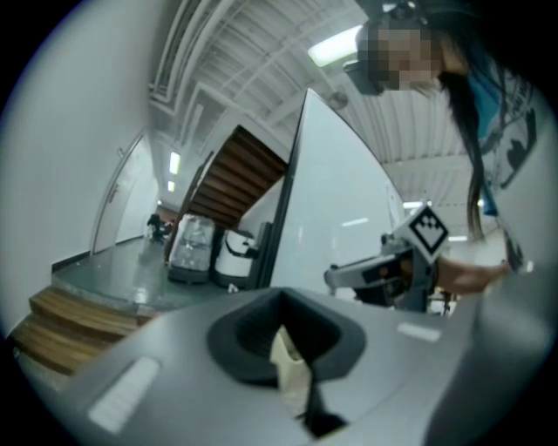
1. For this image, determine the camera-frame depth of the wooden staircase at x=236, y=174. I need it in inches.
Estimated at 96.0 in.
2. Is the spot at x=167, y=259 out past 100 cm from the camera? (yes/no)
yes
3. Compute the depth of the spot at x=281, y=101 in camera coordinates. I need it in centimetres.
About 138.8 cm from the camera.
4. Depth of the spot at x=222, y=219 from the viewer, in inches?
About 122.2 in from the camera.
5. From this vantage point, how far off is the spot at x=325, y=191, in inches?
Around 13.3 in.
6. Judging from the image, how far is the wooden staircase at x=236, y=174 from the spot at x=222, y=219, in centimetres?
124.2 cm or so.
